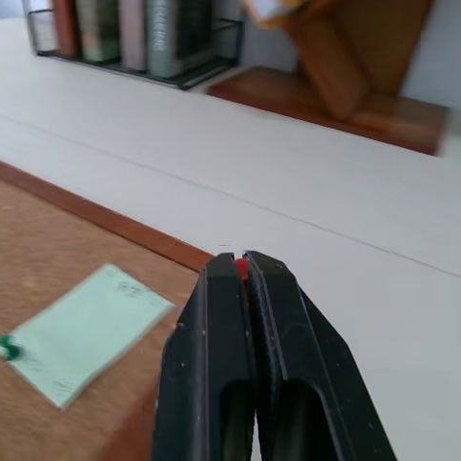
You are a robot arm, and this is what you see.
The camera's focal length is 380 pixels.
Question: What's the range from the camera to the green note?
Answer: roughly 19.0 cm

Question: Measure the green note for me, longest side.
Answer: roughly 7.5 cm

